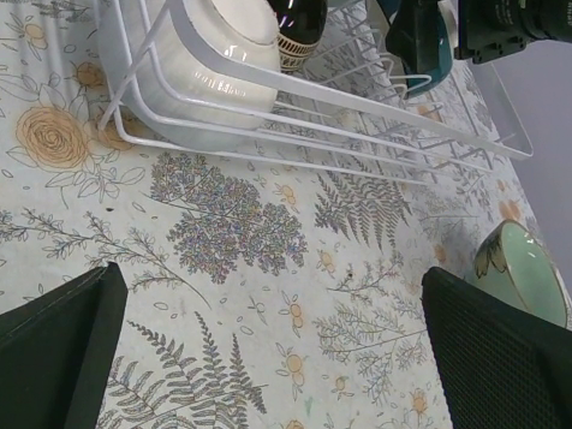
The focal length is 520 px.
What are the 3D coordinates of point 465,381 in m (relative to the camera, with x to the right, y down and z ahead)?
(0.040, 0.037, 0.115)

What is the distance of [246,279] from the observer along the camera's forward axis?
0.335m

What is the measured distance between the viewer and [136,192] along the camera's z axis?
303 mm

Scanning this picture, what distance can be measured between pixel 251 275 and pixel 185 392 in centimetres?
9.1

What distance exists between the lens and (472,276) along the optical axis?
1.720 ft

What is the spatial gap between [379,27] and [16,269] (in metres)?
0.353

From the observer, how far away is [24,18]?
0.298 metres

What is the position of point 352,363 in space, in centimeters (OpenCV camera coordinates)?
(4.7, 10.7, 37.2)

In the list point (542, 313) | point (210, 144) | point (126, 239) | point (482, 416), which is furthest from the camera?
point (542, 313)

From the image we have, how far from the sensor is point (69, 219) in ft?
0.874

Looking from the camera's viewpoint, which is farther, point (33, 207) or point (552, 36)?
point (552, 36)

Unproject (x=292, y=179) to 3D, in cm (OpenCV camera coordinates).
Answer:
(0.5, -2.8, 41.2)

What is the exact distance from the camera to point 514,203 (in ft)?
2.483

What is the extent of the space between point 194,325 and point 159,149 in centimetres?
11.4

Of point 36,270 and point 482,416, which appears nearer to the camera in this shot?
point 482,416

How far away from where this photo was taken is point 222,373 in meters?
0.293

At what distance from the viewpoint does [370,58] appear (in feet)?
2.025

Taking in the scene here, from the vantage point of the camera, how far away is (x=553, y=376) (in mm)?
79

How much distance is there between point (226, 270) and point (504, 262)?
0.285m

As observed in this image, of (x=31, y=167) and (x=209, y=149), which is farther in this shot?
(x=209, y=149)

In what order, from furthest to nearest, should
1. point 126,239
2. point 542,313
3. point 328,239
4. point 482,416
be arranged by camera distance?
point 542,313 → point 328,239 → point 126,239 → point 482,416

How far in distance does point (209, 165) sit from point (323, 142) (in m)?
0.117

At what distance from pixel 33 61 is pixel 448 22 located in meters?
0.296
